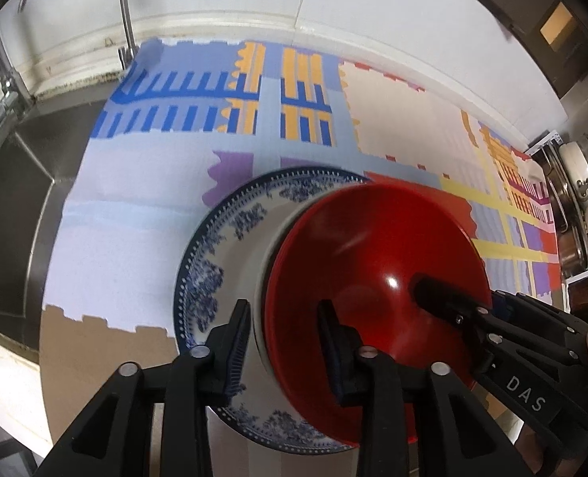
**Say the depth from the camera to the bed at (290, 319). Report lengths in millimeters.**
Not in this picture

